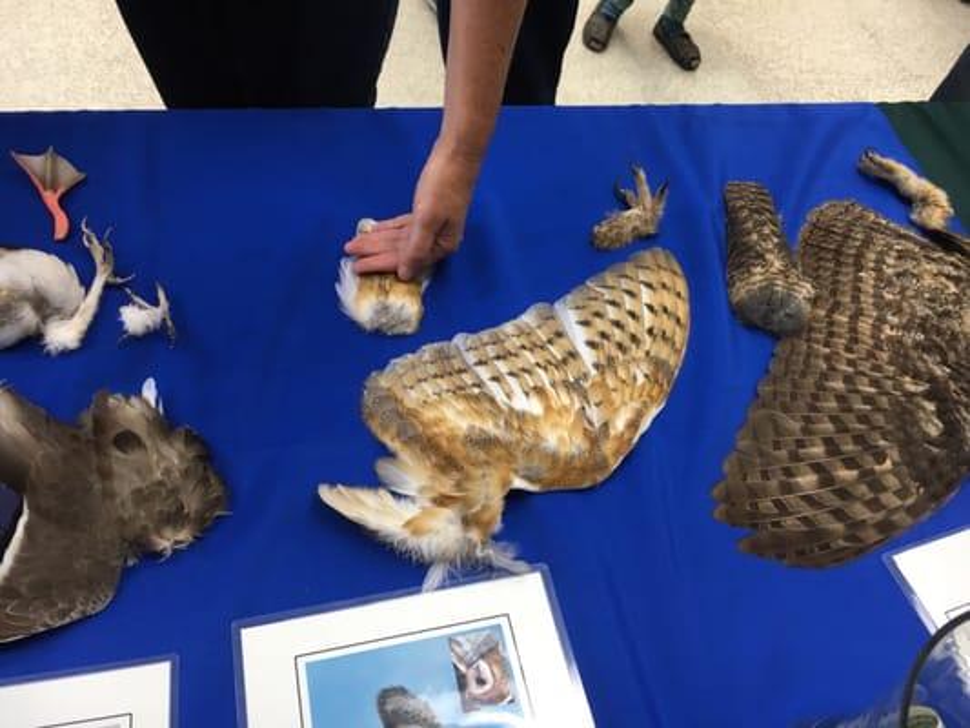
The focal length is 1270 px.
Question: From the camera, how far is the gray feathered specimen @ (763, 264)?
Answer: 136.1 centimeters

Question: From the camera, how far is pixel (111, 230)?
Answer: 130.1 centimeters

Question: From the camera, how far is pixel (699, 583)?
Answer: 117.8 centimeters

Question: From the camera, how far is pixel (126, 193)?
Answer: 133.0 centimeters

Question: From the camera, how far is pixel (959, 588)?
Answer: 122.6 centimeters

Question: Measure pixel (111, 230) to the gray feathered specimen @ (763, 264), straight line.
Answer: 68.4 centimeters

